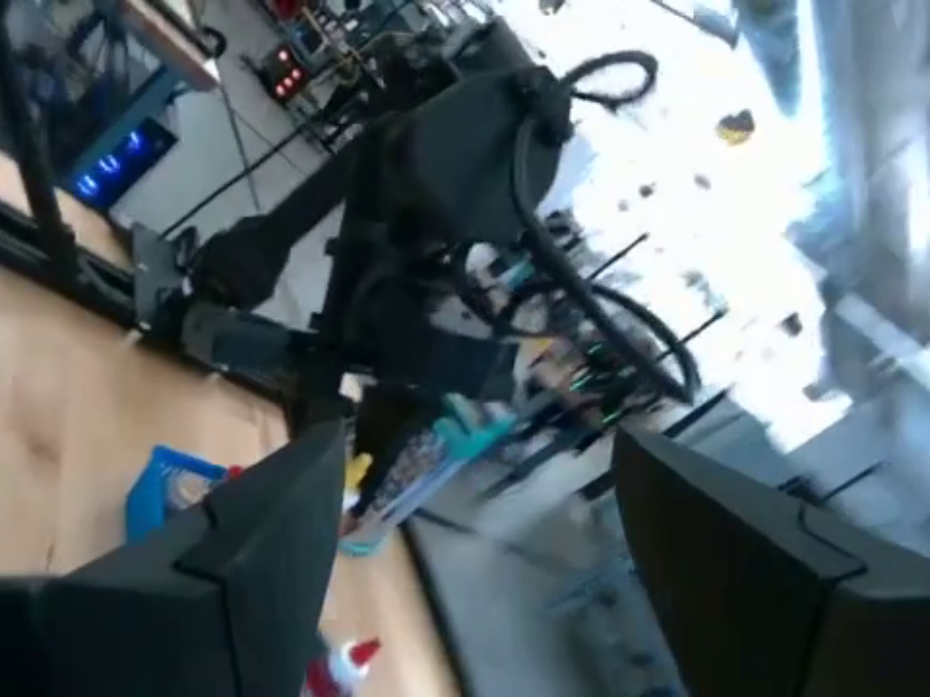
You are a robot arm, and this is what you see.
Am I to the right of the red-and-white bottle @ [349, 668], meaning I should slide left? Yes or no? yes
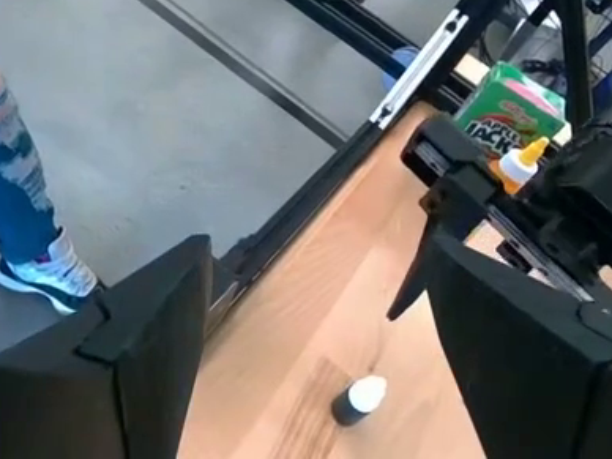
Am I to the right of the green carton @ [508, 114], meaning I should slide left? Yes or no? no
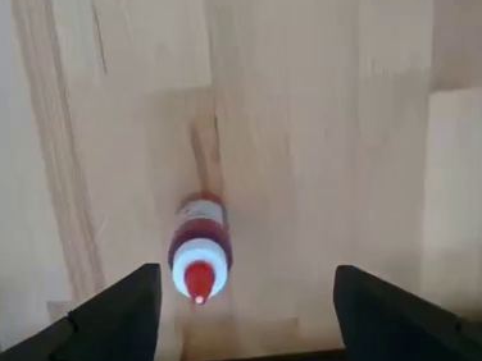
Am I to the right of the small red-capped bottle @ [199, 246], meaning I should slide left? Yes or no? yes
